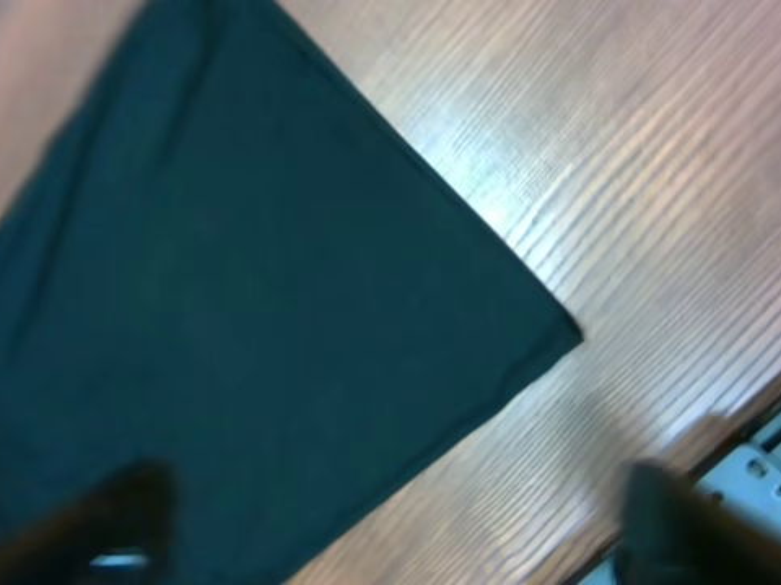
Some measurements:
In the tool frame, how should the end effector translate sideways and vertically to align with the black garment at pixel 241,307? Left 140 millimetres, then down 136 millimetres.
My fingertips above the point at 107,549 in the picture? Yes.
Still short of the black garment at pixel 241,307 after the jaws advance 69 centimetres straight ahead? No.
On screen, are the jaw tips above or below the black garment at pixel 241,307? Below.
